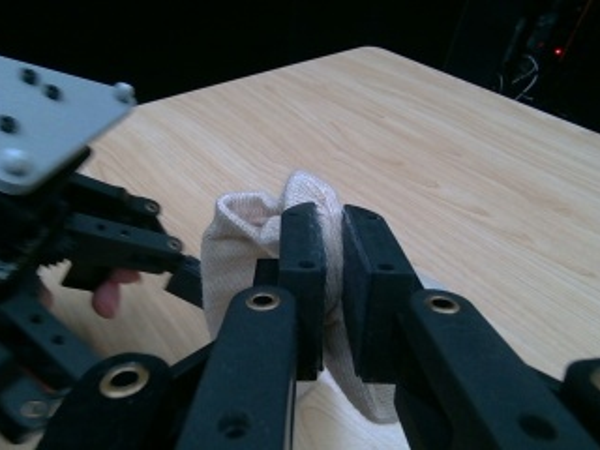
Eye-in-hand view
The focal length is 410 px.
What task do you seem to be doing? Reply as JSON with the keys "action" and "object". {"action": "gripping", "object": "beige fabric item"}
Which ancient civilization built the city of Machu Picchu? Machu Picchu was built by the Inca civilization.
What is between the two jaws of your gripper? A piece of beige woven fabric is between the jaws of your gripper.
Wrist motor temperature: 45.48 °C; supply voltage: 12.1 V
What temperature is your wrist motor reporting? 45.48 °C
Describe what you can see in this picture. A black gripper pinches a piece of beige fabric above a light wood-grain table, with another black and grey robotic mechanism at the left and a dark background.
Say how far pixel column 240, row 96 is from the beige sock at column 246, row 246. In centimetres, please. Use a full sentence. Taking depth into account, pixel column 240, row 96 and the beige sock at column 246, row 246 are 39 centimeters apart.
